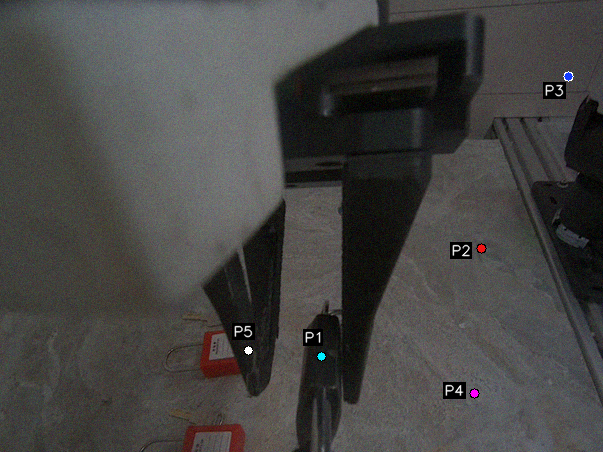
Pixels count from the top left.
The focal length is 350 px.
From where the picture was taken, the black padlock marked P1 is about 11 centimeters away.
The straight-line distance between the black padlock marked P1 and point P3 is 72 centimeters.
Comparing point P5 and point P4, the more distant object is point P4.
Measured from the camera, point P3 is 60 centimeters away.
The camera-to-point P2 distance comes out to 42 centimeters.
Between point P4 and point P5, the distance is 26 centimeters.
